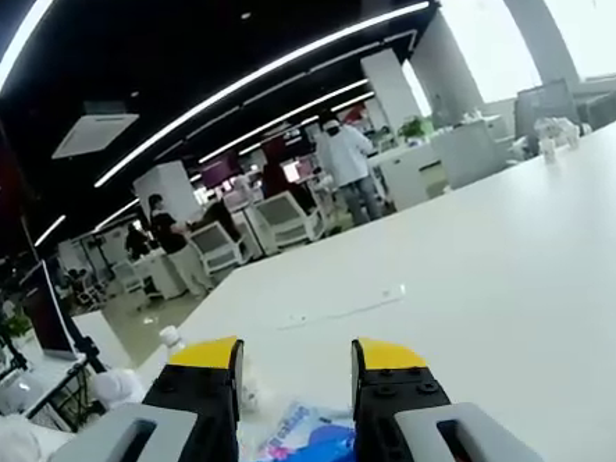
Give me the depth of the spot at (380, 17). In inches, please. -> Estimated at 129.9 inches.
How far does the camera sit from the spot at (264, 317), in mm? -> It's roughly 753 millimeters from the lens.
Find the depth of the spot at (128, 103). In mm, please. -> It's about 2864 millimeters away.
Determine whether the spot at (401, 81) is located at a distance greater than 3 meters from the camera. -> Yes
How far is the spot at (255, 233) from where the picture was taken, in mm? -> Approximately 3899 millimeters.
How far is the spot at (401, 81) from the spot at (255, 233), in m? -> It's about 3.996 meters.
